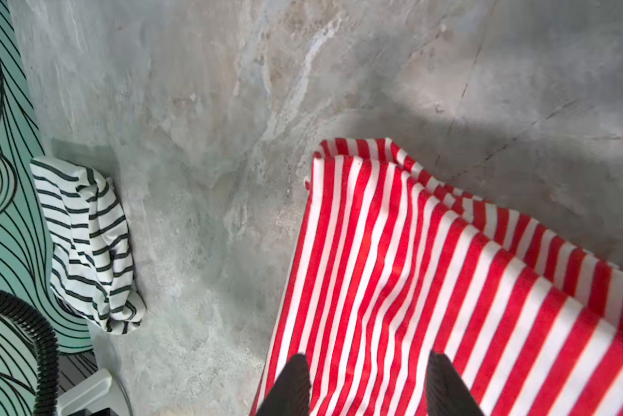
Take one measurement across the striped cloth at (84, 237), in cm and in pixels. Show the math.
Real span ≈ 17.4 cm
Edges: (68, 163), (105, 330)
Span in pixels = √((105 - 68)² + (330 - 163)²) = 171 px
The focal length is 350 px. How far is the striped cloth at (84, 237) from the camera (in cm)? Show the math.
Distance from the camera = focal length × real span / span in pixels = 350 × 17.4 / 171 = 35.6 cm
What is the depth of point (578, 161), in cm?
13.6
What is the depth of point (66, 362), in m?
0.541
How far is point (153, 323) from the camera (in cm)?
38.9
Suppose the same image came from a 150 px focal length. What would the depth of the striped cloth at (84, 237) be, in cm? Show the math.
Distance from the camera = focal length × real span / span in pixels = 150 × 17.4 / 171 = 15.3 cm
